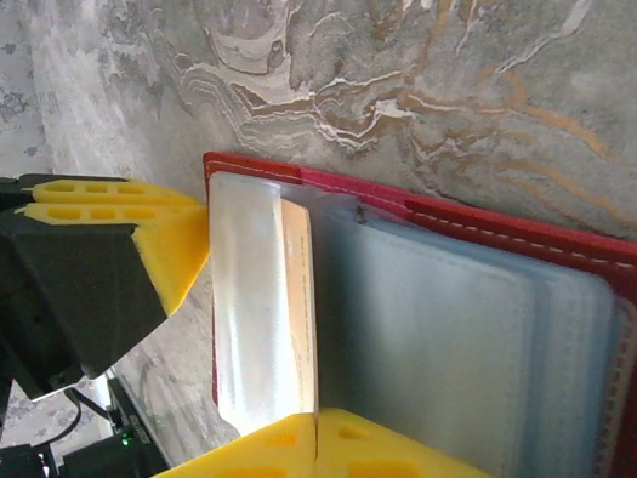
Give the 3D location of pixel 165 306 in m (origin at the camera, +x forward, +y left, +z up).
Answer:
(0.162, 0.053, -0.023)

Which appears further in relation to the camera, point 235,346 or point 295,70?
point 235,346

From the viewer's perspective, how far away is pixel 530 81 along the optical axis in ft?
0.245

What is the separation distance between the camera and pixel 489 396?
78 millimetres

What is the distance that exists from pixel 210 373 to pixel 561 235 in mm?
194

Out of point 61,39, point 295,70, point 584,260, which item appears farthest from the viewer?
point 61,39

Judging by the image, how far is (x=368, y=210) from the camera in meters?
0.105

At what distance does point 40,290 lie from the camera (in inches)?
5.66

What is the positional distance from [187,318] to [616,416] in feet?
0.680

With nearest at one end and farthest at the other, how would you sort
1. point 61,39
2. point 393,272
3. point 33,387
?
point 393,272 < point 33,387 < point 61,39

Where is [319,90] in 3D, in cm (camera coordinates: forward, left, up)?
(11.7, 0.0, 3.6)

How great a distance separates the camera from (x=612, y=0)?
0.209ft

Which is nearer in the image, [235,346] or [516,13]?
[516,13]

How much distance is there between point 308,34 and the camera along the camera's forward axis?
11.6 centimetres

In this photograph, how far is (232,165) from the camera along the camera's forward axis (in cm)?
16.2

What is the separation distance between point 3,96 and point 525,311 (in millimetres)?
643

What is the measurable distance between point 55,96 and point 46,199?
1.044 feet

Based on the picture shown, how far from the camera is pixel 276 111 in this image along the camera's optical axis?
0.135 metres

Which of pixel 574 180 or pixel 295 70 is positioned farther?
pixel 295 70

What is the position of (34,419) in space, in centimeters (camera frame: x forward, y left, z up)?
(66.6, 41.2, -26.2)

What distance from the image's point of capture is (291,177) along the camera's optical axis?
13.4 cm

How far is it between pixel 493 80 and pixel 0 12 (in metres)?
0.626

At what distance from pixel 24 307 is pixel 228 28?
0.109 meters
